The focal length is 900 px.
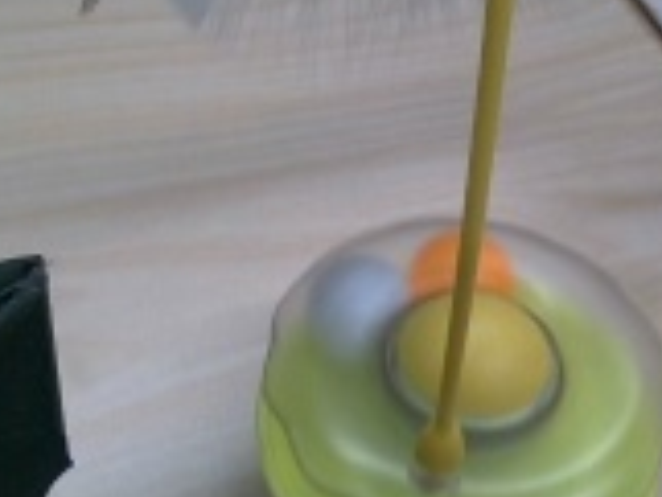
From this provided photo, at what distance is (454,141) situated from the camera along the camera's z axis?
0.300m

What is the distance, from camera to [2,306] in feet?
0.281

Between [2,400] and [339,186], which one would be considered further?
[339,186]

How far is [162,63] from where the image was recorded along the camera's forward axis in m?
0.311

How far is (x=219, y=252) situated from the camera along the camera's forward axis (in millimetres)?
265

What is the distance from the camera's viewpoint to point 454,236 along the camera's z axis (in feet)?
0.684

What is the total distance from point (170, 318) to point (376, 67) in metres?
0.124

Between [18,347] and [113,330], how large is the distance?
16.4cm

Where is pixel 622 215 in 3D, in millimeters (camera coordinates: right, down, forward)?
(96, -11, 286)

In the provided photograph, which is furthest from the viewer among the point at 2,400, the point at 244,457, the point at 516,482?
the point at 244,457

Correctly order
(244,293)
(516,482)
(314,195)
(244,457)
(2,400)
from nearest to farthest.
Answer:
(2,400)
(516,482)
(244,457)
(244,293)
(314,195)

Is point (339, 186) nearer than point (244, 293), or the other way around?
point (244, 293)

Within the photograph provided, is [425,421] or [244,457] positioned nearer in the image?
[425,421]

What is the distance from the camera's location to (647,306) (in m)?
0.265

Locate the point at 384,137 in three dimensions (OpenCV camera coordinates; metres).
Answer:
(0.018, -0.037, 0.298)

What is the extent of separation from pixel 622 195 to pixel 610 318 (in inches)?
4.38

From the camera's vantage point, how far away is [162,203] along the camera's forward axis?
27.4 cm

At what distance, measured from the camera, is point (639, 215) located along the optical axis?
286 mm

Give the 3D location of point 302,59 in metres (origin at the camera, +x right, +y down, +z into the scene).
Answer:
(-0.009, -0.067, 0.318)

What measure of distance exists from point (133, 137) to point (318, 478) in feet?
0.507

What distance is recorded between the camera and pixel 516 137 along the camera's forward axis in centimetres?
30.3

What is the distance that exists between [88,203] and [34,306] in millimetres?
189
